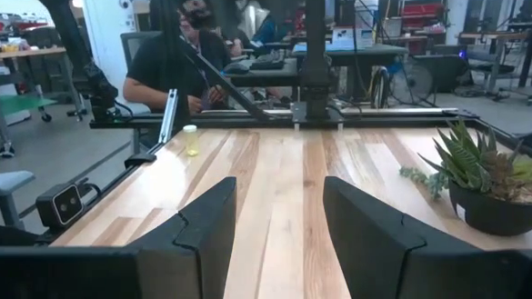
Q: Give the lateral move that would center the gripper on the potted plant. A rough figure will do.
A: I'd say 26cm right.
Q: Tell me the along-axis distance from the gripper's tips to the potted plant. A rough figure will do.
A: 19cm.
